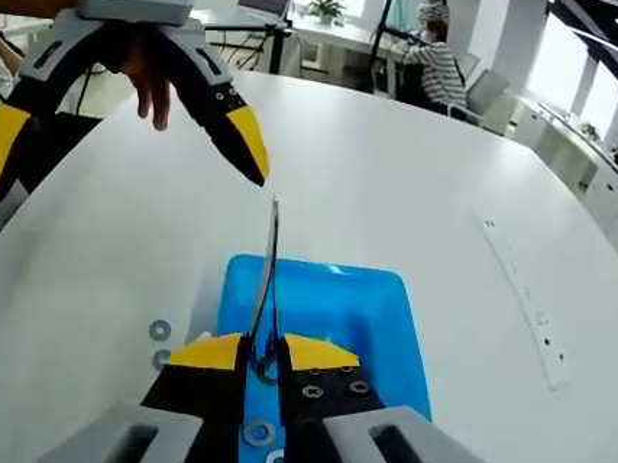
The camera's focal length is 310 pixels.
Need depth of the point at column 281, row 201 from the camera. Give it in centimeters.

33.1

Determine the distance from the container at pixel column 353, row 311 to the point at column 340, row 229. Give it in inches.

4.3

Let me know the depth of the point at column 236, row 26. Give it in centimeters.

62.5

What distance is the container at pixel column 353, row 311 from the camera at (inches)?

9.2

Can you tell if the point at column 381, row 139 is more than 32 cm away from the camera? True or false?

True

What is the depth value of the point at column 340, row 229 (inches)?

12.6

